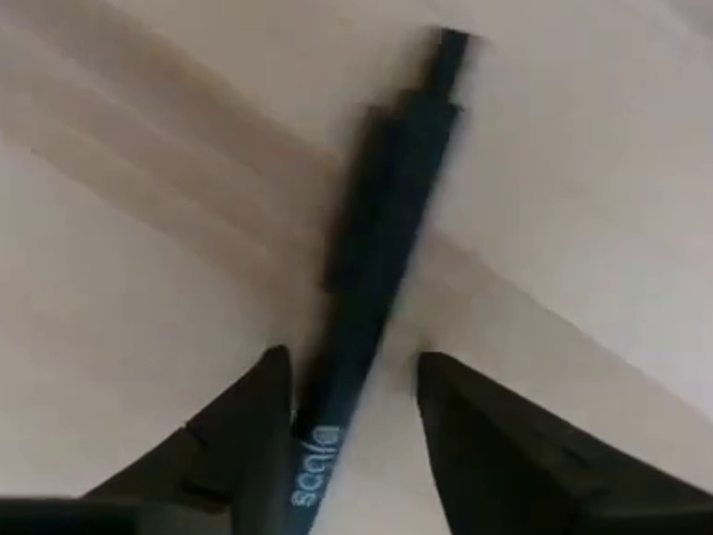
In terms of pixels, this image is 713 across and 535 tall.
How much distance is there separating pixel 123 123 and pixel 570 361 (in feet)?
0.289

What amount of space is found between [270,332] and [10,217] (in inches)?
1.85

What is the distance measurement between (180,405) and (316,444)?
2.6cm

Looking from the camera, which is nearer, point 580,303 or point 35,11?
point 35,11

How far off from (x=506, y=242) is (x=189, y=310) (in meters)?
0.055

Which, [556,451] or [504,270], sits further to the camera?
[504,270]

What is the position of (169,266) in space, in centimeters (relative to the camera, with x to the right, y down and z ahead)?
(-3.1, 0.0, 9.7)

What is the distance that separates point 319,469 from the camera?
109 mm

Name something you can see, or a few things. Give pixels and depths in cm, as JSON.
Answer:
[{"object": "black pen", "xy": [385, 198], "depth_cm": 9.8}]

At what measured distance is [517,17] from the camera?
0.091 m

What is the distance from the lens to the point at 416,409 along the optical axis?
0.110 metres

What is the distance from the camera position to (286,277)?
4.07 inches

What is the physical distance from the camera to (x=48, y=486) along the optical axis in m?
0.104

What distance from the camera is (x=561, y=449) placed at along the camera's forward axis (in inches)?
2.71

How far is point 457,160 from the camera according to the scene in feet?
0.318

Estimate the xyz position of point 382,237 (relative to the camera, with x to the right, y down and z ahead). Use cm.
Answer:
(0.4, -0.5, 9.9)

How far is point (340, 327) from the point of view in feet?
0.339
